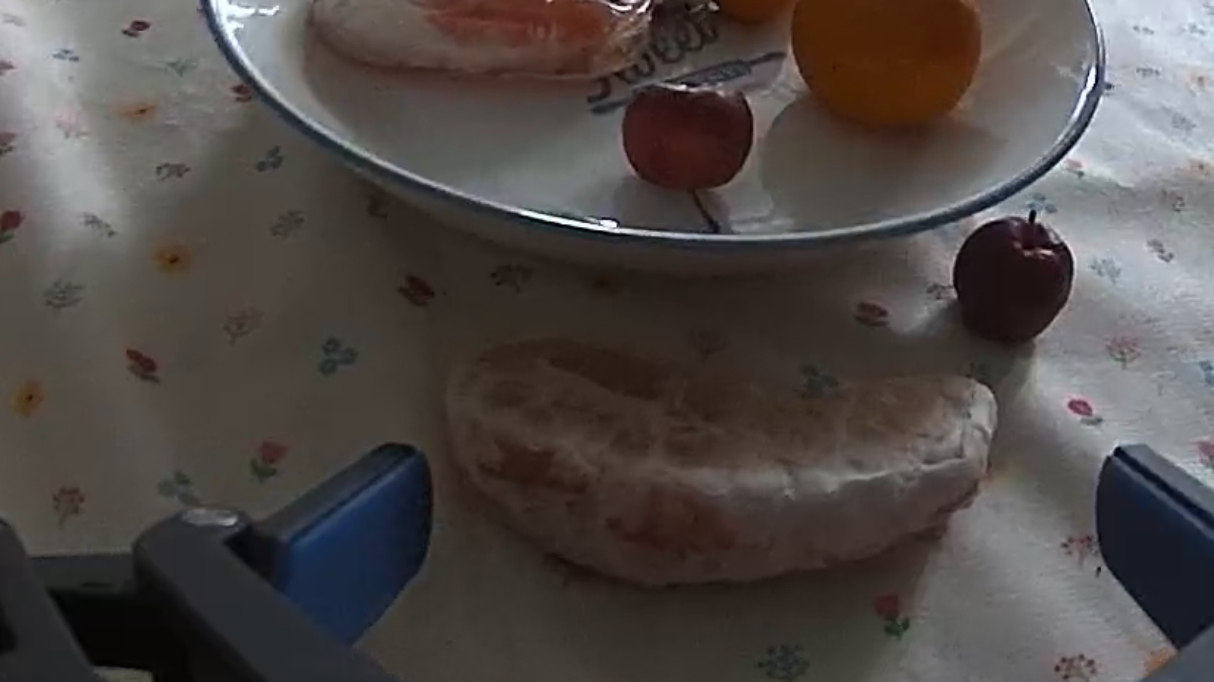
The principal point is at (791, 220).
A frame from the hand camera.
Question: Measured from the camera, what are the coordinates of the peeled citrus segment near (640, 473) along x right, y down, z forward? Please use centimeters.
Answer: [-1.8, 3.9, 15.1]

